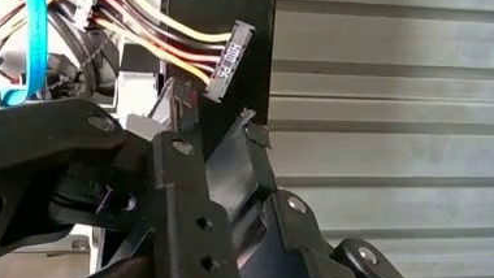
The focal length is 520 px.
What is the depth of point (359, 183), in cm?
37.2
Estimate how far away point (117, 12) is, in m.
0.160
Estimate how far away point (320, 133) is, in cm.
36.1
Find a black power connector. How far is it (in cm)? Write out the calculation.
Pixel: (232, 55)
Edges: (211, 100), (246, 23)
Size in pixels = sqrt((246 - 211)^2 + (100 - 23)^2) = 85 px
Real size: about 2.4 cm
Distance = focal length * real size / size in pixels = 520 * 2.4 / 85 = 14.7 cm
